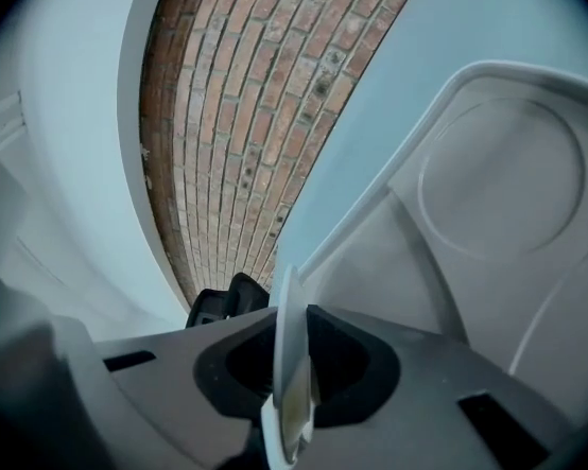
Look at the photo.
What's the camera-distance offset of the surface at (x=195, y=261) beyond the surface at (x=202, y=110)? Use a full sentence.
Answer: The range offset of the surface at (x=195, y=261) beyond the surface at (x=202, y=110) is 66.3cm.
